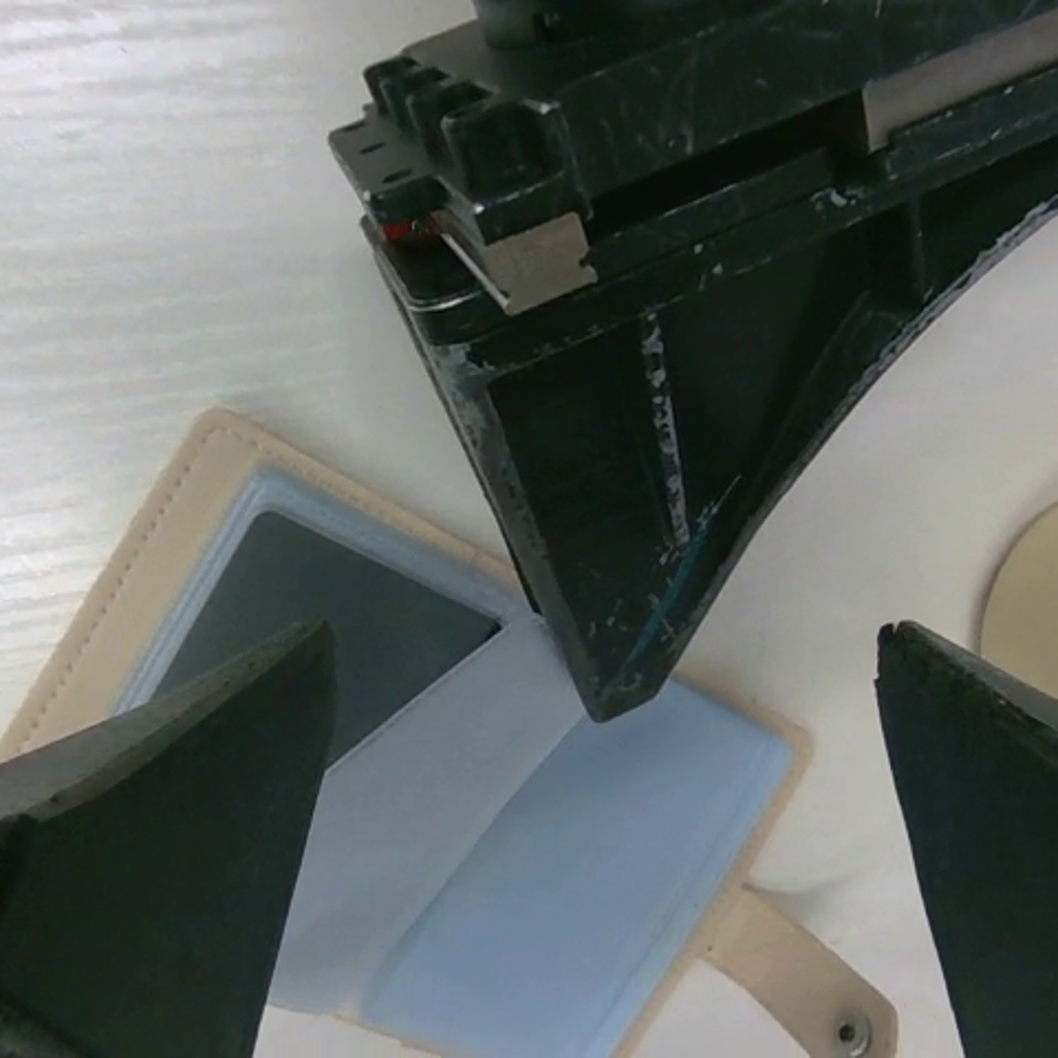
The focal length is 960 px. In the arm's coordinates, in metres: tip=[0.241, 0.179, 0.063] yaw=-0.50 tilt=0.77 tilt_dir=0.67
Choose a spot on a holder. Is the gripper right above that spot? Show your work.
Holder: at (567, 862)
Going straight down, the gripper lands at: (602, 639)
Error right in the image ≈ 0.010 m (measured in the arm's xy plane; from this camera angle, the point appears left of the landing spot)
Error up in the image ≈ -0.068 m
Image right, in the arm's axes = (cos(yaw), sin(yaw)) = (cos(-0.50), sin(-0.50)) = (0.878, -0.479)
Image up, in the arm's axes = (-sin(yaw), cos(yaw)) = (0.479, 0.878)
Move = error right × image right + error up × image up = 0.010 × (0.878, -0.479) + (-0.068) × (0.479, 0.878) = (-0.024, -0.064) m
Target = tip + move = (0.241, 0.179) + (-0.024, -0.064) = (0.217, 0.115) m
Length of the move = √((-0.024)² + (-0.064)²) = 0.068 m
Lined up (within 0.02 m)? 0.068 ≥ 0.02, so no
